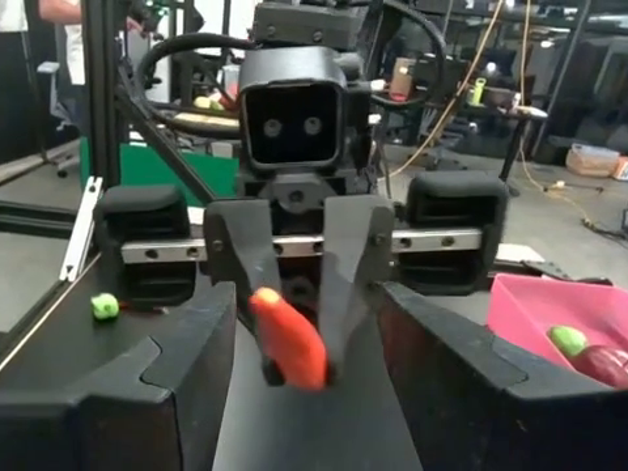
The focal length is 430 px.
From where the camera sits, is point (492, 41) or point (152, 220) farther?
point (492, 41)

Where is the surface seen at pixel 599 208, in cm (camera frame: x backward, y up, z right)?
(-406.8, 24.4, 257.3)

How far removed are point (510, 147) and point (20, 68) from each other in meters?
4.211

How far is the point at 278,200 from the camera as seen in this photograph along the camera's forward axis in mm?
200

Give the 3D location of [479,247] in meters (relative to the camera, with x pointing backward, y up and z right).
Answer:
(-0.208, -0.006, 0.077)

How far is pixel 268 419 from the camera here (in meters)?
0.384

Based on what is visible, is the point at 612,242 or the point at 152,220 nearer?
the point at 152,220

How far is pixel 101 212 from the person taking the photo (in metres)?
0.185

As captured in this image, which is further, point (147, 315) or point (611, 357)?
point (147, 315)

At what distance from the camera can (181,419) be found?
0.061m

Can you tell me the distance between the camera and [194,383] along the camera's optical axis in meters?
0.066

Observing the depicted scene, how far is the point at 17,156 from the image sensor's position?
297.5 cm

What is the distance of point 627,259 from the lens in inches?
123.50

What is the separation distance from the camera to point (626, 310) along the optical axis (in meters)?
0.588

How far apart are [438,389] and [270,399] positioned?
1.169 feet

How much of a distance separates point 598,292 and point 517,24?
4.507 metres

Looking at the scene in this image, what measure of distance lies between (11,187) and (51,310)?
2.877m

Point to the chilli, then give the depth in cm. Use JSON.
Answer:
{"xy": [288, 339], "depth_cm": 12.5}
